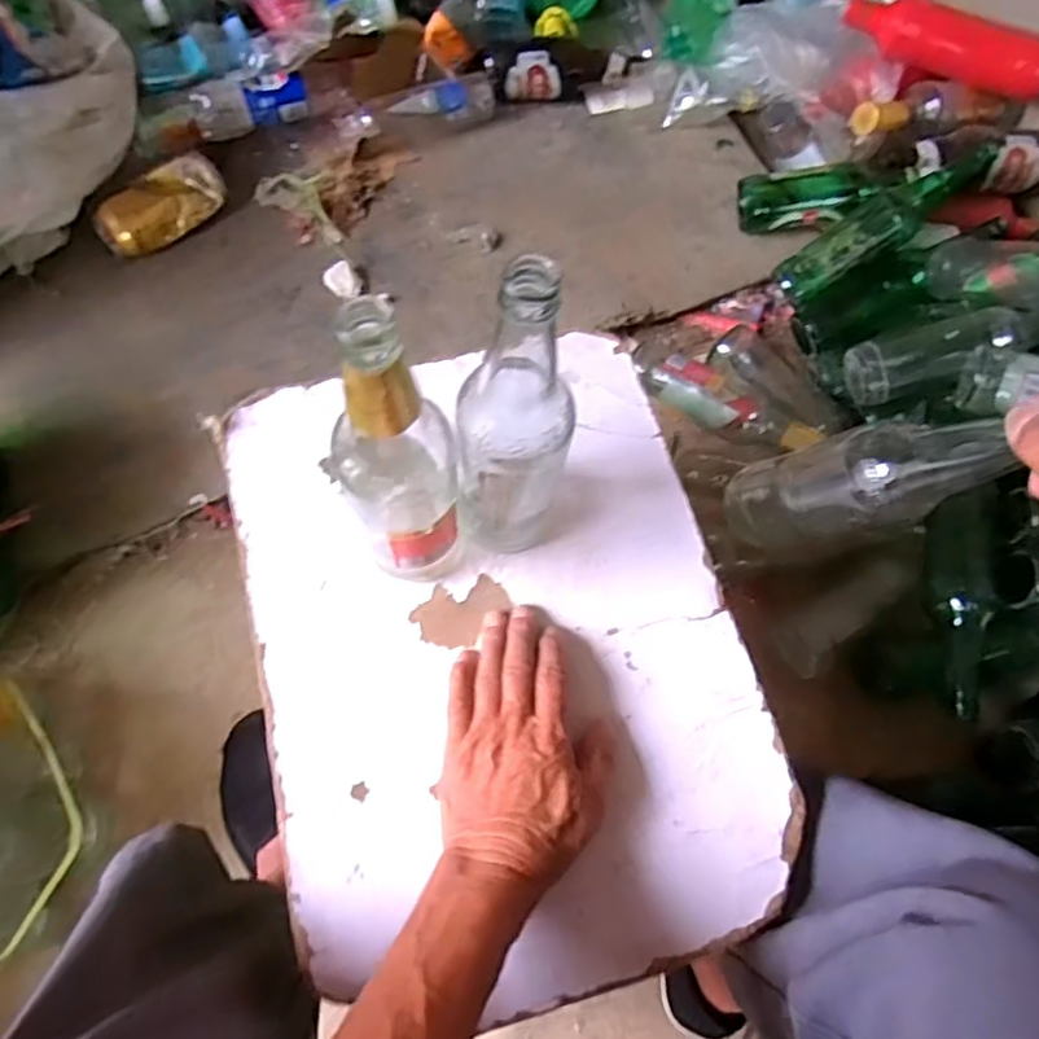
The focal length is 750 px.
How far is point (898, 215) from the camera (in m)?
0.846
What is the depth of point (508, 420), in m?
0.411
